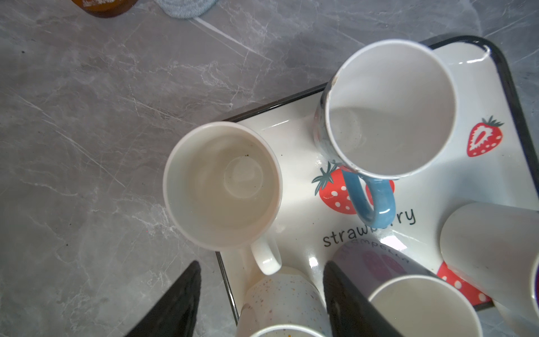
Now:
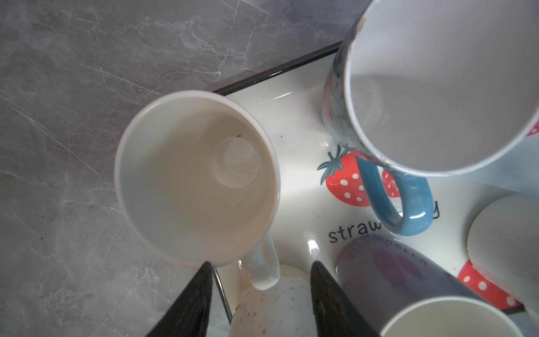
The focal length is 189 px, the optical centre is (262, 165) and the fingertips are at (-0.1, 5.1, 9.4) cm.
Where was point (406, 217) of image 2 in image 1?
[376, 213]
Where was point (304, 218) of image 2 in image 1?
[301, 225]
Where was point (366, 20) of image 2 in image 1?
[338, 78]
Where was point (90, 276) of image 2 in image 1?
[107, 281]
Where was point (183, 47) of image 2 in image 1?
[203, 84]
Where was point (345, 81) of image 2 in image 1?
[325, 115]
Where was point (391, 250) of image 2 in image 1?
[377, 251]
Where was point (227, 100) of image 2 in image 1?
[243, 126]
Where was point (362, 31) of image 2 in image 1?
[336, 84]
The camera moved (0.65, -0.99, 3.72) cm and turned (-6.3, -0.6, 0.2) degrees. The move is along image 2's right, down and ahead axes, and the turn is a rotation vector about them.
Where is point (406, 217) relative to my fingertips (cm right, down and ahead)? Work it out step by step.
Match in image 1: (376, 213)
Lens distortion: small
Corrected for the turn = (376, 213) rotated by (6.3, 0.6, -0.2) degrees = (376, 191)
Shift in x = 376 − 406 = -30 px
Pixels from centre = 376 − 262 = 114 px
Depth = (focal length × move right − pixels from centre × move ahead) / shift = (189 × 0.65 − 114 × 3.72) / (-30) = (122.85 − 424.08) / (-30) = -301.23 / (-30) = 10.0 cm
Right of the camera ≈ 7.6 cm
Down from the camera ≈ 2.6 cm
From the fingertips = (right, down, depth) − fingertips = (7.6, 2.6, 10.0) − (-0.1, 5.1, 9.4) = (7.7, -2.5, 0.6) cm
Would closing now pinch that exact spot? no
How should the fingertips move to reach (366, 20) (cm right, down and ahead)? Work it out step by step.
Match in image 1: (338, 78)
Lens distortion: small
Corrected for the turn = (338, 78) rotated by (6.3, 0.6, -0.2) degrees = (345, 51)
Shift in y = 51 − 20 = 31 px
Pixels from centre = 51 − 165 = -114 px
Depth = (focal length × move down − pixels from centre × move ahead) / shift = (189 × (-0.99) − (-114) × 3.72) / 31 = (-187.11 − (-424.08)) / 31 = 236.97 / 31 = 7.6 cm
Right of the camera ≈ 4.2 cm
Down from the camera ≈ -5.5 cm
From the fingertips = (right, down, depth) − fingertips = (4.2, -5.5, 7.6) − (-0.1, 5.1, 9.4) = (4.3, -10.6, -1.8) cm
Would closing now pinch that exact spot? no
